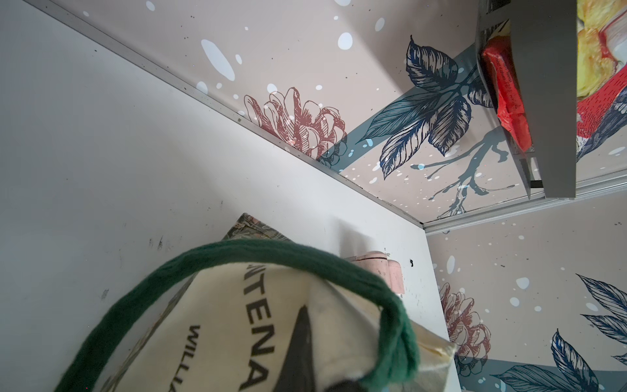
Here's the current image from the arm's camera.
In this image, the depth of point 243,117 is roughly 434 millimetres.
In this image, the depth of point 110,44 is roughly 291 millimetres.
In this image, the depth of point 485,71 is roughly 207 millimetres.
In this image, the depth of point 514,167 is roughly 609 millimetres.
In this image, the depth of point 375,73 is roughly 376 millimetres.
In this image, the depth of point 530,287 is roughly 674 millimetres.
